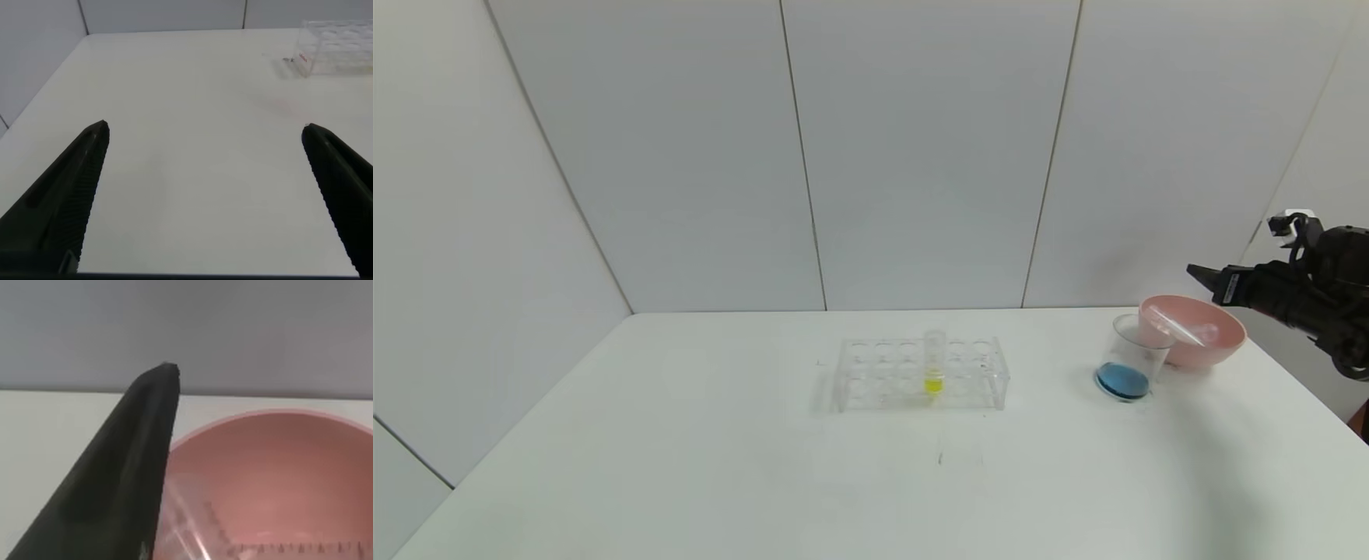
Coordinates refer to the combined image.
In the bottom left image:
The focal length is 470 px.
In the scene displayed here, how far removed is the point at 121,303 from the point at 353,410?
6.60 inches

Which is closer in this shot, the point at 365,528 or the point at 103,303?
the point at 365,528

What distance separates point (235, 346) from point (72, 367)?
0.117 meters

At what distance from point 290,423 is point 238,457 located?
0.107 ft

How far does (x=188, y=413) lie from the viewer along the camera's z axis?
0.327 m

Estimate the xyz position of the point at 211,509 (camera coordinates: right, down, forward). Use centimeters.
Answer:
(1.4, 4.6, 24.0)

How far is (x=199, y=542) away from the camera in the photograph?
0.758 feet

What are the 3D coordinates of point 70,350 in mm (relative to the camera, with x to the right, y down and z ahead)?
(-75, -46, 320)

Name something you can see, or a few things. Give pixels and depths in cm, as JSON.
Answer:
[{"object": "bowl", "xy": [295, 485], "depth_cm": 24.1}]

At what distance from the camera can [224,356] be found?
0.301 meters

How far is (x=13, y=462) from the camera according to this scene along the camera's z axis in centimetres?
32.3

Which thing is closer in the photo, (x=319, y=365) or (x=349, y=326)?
(x=349, y=326)

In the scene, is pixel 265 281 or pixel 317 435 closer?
pixel 317 435

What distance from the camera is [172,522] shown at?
8.92 inches

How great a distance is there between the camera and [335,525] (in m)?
0.236

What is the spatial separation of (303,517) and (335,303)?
121mm

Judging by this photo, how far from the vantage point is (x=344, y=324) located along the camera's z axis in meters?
0.264

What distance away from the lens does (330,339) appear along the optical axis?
27.5 centimetres
